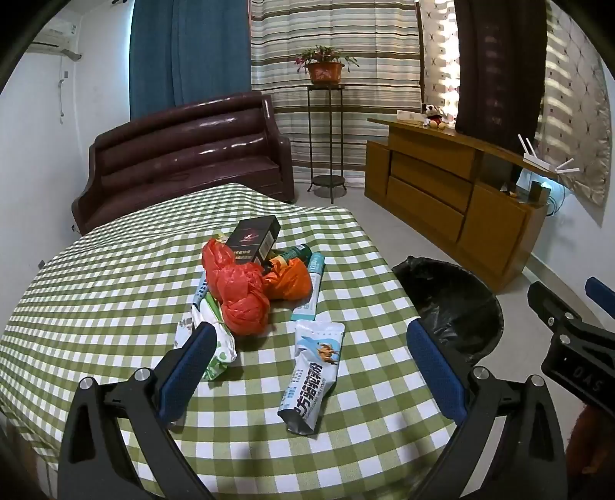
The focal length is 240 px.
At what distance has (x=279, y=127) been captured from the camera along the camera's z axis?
196.1 centimetres

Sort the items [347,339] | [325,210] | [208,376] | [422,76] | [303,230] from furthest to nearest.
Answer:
1. [422,76]
2. [325,210]
3. [303,230]
4. [347,339]
5. [208,376]

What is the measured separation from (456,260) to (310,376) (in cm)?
125.9

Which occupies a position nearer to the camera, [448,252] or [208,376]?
[208,376]

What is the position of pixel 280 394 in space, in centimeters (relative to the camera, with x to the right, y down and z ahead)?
(-2.0, 8.8, 13.5)

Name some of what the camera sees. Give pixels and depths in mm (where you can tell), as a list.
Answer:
- white-and-blue snack pouch (313, 375): 131 mm
- black-lined trash bin (456, 304): 343 mm
- long pale blue box (314, 277): 221 mm
- white-and-green wrapper (219, 346)
- black carton (256, 240)
- orange plastic bag (290, 281): 199 mm

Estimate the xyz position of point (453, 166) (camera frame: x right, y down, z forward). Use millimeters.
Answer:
(691, -449, 929)

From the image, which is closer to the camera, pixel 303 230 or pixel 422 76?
pixel 303 230

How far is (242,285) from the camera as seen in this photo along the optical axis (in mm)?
167

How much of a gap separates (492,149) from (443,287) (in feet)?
2.612

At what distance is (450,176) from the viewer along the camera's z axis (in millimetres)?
988

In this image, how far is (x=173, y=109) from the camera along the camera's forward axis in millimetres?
1506

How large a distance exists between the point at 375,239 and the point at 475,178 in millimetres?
681

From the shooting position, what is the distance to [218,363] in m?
0.144

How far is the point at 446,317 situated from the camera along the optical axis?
339 mm

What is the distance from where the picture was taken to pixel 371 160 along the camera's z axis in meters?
1.598

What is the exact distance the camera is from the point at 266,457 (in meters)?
0.099

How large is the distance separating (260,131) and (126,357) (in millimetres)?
2145
